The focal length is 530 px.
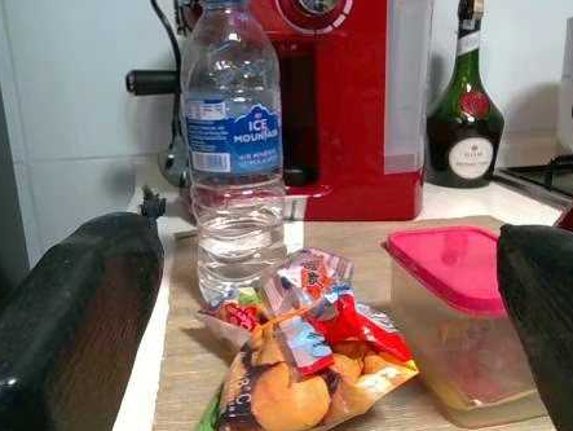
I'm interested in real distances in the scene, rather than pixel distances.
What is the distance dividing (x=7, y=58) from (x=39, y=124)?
8.8 centimetres

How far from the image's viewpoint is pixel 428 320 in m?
0.259

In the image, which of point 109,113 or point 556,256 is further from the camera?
point 109,113

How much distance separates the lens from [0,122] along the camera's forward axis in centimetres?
59.9

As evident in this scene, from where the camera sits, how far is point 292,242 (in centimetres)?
48.6

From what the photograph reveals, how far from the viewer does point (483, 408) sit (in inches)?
9.55

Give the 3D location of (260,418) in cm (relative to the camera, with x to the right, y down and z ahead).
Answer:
(-1.1, 8.4, 22.2)

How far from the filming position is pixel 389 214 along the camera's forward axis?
1.803 feet

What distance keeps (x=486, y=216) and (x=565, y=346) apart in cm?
51.6

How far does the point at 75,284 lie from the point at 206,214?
0.878 feet

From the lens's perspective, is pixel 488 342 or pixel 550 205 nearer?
pixel 488 342

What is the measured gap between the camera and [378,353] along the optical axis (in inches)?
9.35

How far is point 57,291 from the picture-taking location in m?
0.066

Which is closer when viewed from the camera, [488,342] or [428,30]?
[488,342]

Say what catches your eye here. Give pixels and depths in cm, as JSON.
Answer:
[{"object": "snack bag", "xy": [302, 360], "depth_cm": 23.1}]

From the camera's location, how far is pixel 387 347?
0.232 m

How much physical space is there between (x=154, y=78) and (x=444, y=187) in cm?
38.6

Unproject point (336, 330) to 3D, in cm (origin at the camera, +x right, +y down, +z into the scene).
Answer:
(2.3, 5.2, 24.2)
